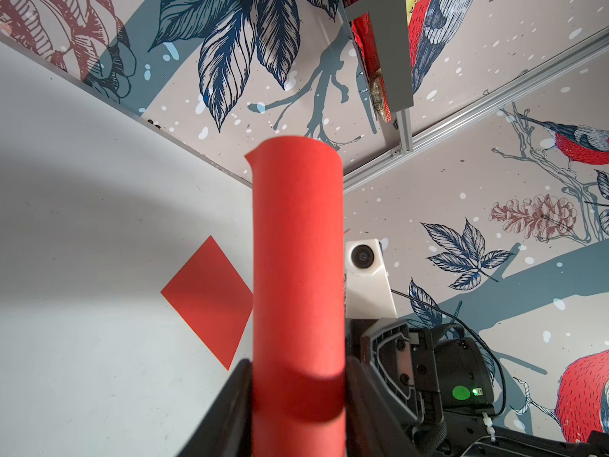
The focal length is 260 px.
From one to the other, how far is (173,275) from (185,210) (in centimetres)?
11.5

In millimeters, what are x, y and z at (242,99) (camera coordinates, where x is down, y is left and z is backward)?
(-247, 128, -516)

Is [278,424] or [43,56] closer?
[278,424]

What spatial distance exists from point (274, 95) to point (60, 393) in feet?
1.737

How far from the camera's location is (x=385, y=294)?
24.1cm

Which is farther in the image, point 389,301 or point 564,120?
point 564,120

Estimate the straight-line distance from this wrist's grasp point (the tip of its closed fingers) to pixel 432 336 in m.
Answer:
0.175

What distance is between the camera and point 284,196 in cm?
7.6

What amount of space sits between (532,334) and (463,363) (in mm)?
544

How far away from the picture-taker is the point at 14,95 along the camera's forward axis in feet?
0.858

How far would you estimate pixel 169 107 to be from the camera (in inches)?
18.19

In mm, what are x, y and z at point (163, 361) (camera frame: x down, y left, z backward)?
(142, 162, -293)

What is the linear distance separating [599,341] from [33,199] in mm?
998

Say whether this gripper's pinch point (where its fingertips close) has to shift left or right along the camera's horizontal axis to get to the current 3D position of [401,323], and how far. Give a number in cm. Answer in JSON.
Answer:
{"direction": "right", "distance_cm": 7.8}

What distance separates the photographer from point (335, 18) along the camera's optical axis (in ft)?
1.448

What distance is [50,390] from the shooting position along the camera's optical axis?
204 millimetres

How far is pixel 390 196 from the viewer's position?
828 millimetres

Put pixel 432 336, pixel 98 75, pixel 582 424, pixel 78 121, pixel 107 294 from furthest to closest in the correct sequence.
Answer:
1. pixel 582 424
2. pixel 98 75
3. pixel 78 121
4. pixel 107 294
5. pixel 432 336

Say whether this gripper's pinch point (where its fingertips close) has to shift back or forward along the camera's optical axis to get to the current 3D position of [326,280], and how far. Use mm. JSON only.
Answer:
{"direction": "back", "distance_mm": 20}

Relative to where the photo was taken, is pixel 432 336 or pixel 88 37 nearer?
pixel 432 336

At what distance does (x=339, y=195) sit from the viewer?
0.084 metres

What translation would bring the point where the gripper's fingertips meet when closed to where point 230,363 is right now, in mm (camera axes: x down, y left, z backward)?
(137, 108, -283)

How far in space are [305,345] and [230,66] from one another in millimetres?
503

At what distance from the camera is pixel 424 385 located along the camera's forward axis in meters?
0.204

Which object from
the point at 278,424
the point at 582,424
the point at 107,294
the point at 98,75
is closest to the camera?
the point at 278,424

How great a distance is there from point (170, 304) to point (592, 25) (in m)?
1.067

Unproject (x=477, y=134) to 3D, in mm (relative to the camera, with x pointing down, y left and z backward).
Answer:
(-258, -506, -752)
